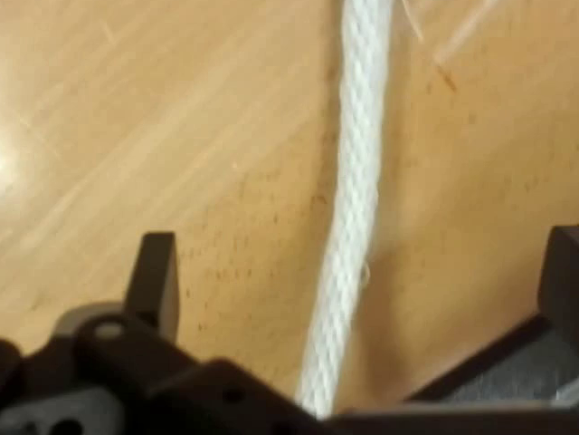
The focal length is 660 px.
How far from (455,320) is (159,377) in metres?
0.23

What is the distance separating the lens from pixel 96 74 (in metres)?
0.26

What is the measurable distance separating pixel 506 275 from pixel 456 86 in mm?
88

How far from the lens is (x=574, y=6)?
9.68 inches

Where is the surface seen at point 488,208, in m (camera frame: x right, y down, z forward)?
(0.082, -0.003, 0.278)

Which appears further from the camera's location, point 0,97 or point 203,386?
point 0,97

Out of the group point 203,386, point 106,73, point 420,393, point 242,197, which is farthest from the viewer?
point 420,393

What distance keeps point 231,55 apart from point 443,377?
0.17m

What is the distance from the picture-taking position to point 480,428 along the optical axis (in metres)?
0.09

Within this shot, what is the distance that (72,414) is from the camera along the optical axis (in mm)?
102

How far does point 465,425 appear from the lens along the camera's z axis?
9.0 centimetres

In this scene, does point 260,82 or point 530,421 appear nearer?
point 530,421

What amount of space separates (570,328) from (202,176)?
0.17 meters

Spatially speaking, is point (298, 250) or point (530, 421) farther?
point (298, 250)

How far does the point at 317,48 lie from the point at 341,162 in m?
0.05

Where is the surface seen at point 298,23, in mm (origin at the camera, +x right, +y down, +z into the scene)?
(3, -72, 248)

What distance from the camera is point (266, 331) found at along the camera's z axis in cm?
30.3

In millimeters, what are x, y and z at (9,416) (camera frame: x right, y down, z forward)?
(-41, 29, 95)

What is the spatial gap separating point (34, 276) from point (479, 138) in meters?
0.20

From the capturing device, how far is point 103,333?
0.11 m

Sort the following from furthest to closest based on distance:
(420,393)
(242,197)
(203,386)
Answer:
(420,393), (242,197), (203,386)

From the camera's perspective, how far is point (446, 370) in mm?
311

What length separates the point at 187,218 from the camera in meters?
0.28
